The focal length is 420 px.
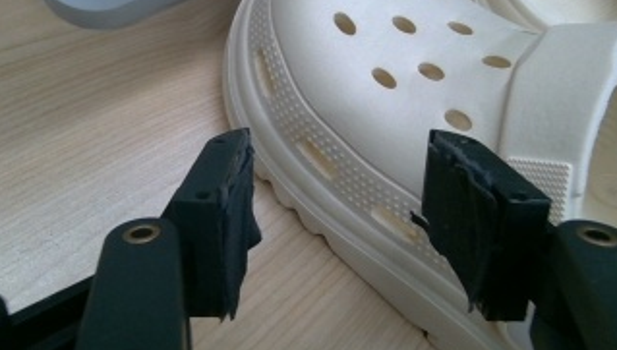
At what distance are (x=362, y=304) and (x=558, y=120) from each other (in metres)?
0.103

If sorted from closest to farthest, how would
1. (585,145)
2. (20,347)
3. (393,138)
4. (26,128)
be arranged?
(20,347), (585,145), (393,138), (26,128)

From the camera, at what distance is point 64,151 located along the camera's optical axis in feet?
0.525

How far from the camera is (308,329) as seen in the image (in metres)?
0.166

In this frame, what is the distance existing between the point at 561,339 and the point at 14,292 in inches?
6.16

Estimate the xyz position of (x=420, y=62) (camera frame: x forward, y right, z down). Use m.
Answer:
(0.142, 0.038, -0.038)

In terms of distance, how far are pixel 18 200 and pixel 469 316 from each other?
167 millimetres

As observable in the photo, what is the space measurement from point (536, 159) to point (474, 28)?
0.060 m

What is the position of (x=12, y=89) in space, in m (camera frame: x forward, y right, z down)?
(0.162, -0.118, -0.034)

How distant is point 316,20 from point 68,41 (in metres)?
0.112

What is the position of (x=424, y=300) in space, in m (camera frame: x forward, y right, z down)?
(0.159, 0.043, 0.047)

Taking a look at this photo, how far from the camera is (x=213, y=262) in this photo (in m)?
0.076

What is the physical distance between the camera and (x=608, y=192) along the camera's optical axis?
171 millimetres

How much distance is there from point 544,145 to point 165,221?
10.0cm

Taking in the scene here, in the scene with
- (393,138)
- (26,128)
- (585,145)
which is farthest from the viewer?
(26,128)

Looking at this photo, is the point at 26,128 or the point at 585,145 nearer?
the point at 585,145

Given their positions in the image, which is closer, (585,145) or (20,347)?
(20,347)

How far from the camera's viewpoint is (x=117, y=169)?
164mm

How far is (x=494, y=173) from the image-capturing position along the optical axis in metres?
0.081

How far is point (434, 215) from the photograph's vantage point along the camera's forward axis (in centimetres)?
9.9

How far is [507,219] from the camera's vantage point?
0.239 feet

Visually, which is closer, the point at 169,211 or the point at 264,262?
the point at 169,211

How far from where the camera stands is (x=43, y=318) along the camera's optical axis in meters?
0.065
